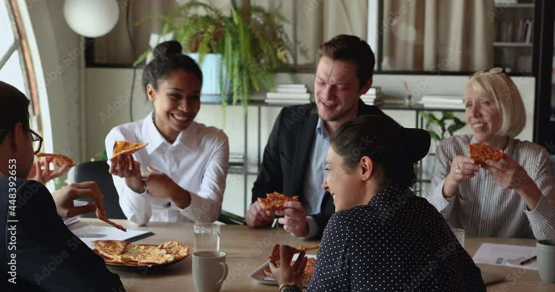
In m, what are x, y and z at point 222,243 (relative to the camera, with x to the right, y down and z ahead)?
(-0.19, 0.35, 2.35)

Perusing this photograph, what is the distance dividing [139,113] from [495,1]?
2.75 meters

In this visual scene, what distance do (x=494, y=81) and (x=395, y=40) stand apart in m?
2.12

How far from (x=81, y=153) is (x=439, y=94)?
2723 mm

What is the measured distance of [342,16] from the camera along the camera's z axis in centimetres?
486

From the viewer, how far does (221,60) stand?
4.58 m

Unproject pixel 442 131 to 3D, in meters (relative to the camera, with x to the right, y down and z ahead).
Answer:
(1.13, -0.10, 4.56)

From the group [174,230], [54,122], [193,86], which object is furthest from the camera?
[54,122]

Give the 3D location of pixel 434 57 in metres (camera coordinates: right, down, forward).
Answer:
(1.13, -0.64, 4.77)

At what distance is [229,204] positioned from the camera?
5.13m

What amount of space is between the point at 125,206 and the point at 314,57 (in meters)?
2.56

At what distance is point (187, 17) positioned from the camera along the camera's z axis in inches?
183

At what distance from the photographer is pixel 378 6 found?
15.7 feet

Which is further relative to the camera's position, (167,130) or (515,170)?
(167,130)

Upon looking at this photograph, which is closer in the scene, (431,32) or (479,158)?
(479,158)

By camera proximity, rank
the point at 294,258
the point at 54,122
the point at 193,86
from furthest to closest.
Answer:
1. the point at 54,122
2. the point at 193,86
3. the point at 294,258

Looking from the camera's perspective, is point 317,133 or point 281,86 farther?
point 281,86

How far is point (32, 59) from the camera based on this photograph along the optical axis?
4.37m

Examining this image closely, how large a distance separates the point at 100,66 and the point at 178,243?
3.23 m

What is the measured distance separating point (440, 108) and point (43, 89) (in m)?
2.69

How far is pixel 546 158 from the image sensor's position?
2.75m

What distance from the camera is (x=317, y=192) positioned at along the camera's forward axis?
2.95m

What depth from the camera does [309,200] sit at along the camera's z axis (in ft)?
9.73
